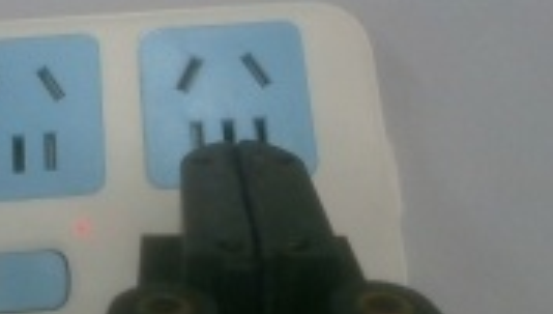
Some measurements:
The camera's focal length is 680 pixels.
The spot at pixel (225,293) — depth (inches)? Digits only. 3.2
please estimate depth for the spot at pixel (138,191)
Report lengths in inches. Digits only. 5.1
Can you tell how far the spot at pixel (330,306) is from the camera (inches)? Digits only. 3.0
